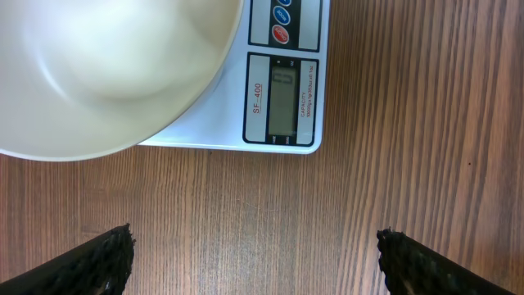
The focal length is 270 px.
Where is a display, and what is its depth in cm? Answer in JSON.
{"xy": [282, 95], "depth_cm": 20.3}
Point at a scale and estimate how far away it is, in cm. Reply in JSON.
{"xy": [255, 113], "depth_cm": 20.0}
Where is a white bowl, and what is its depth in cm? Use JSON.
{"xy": [111, 62], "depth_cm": 17.8}
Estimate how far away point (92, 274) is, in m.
0.075
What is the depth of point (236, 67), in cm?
19.8
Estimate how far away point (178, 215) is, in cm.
22.2
